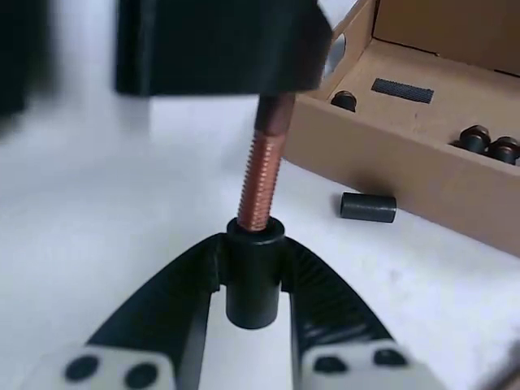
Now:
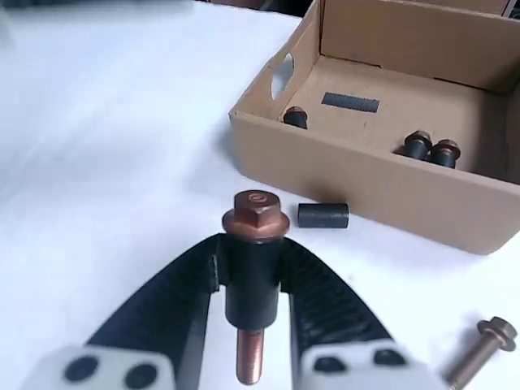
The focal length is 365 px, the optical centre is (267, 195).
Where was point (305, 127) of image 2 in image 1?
[354, 112]
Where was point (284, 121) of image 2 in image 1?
[333, 104]
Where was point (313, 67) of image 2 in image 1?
[364, 51]
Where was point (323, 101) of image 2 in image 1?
[373, 88]
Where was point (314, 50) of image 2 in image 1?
[367, 33]
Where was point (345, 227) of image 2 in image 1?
[391, 221]
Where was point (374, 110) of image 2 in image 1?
[428, 101]
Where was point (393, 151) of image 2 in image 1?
[447, 145]
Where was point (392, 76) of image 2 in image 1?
[449, 66]
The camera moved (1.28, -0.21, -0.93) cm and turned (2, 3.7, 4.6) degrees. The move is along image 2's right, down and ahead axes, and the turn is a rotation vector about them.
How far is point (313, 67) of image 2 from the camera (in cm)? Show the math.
Same point in image 1: (364, 51)
Lens distortion: small
Without the rotation = (364, 51) rotated by (-2, -3.7, -4.6) degrees = (327, 61)
Parallax in x = 327 - 313 = 14 px
Pixels from centre = 327 - 267 = 60 px
Depth = (focal length * move right - pixels from centre * move ahead) / parallax = (365 * 1.28 - 60 * (-0.93)) / 14 = (467.2 - (-55.8)) / 14 = 523 / 14 = 37.4 cm
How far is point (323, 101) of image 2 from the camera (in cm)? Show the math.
Same point in image 1: (373, 88)
Lens distortion: small
Without the rotation = (373, 88) rotated by (-2, -3.7, -4.6) degrees = (339, 96)
Parallax in x = 339 - 323 = 16 px
Pixels from centre = 339 - 267 = 72 px
Depth = (focal length * move right - pixels from centre * move ahead) / parallax = (365 * 1.28 - 72 * (-0.93)) / 16 = (467.2 - (-66.96)) / 16 = 534.16 / 16 = 33.4 cm
